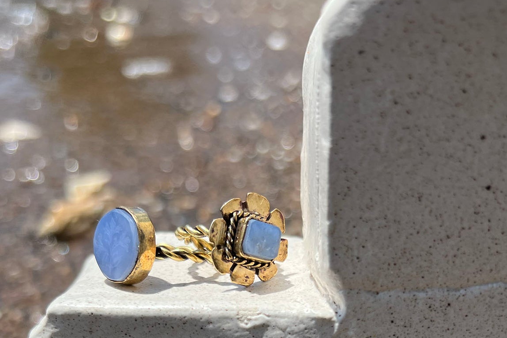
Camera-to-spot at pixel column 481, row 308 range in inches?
6.0 inches
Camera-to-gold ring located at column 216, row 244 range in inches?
6.8 inches
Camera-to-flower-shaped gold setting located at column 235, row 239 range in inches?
6.7 inches
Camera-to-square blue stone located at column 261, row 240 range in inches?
6.7 inches
